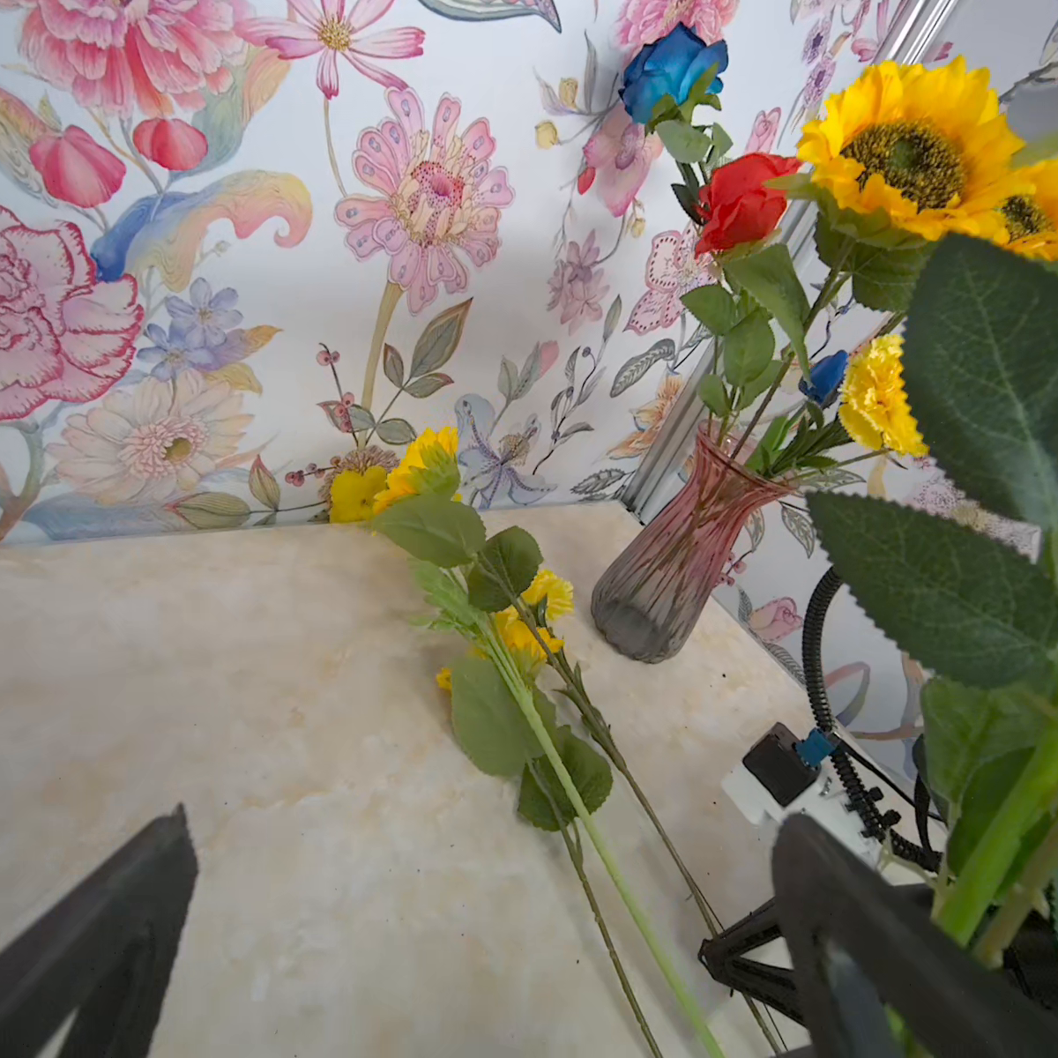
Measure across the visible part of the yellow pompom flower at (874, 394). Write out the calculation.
Actual size: about 5.8 cm
Opposite edges: (864, 349), (886, 449)
Apparent size = sqrt((886 - 864)^2 + (449 - 349)^2) = 102 px
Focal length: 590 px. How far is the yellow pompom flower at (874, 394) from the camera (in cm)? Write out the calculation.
Distance from the camera = focal length * actual size / apparent size = 590 * 5.8 / 102 = 33.5 cm
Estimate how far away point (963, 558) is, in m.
0.135
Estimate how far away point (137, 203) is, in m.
0.365
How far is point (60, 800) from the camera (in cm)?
31.8
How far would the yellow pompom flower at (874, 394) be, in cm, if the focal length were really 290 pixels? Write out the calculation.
Distance from the camera = focal length * actual size / apparent size = 290 * 5.8 / 102 = 16.5 cm
